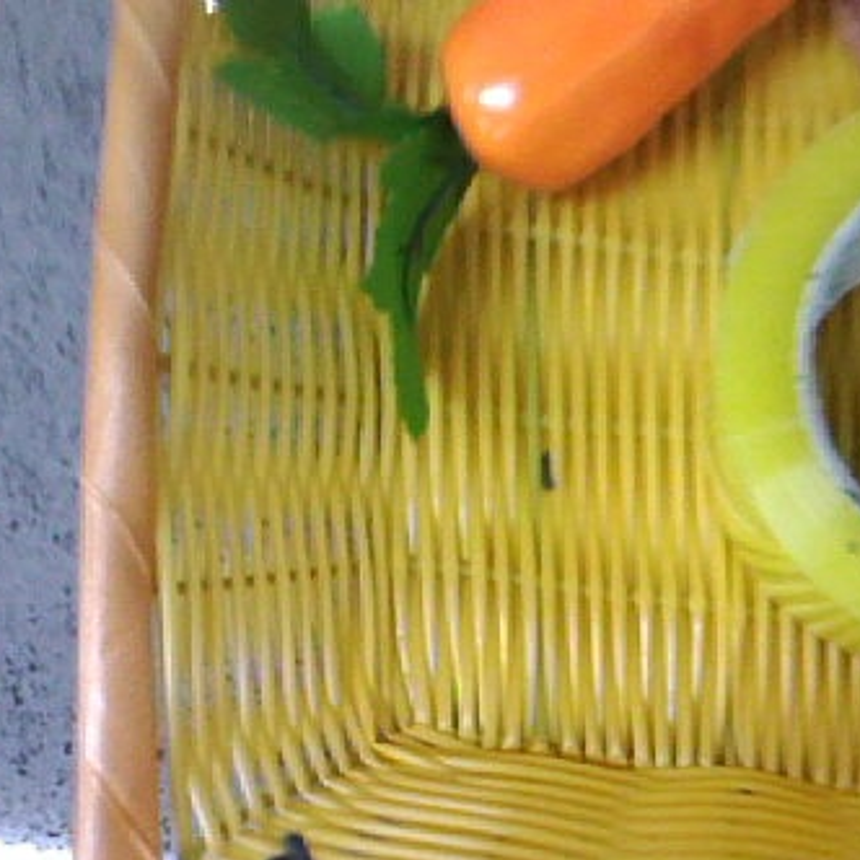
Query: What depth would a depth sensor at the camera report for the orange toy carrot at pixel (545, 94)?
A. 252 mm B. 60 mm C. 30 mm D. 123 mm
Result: A. 252 mm
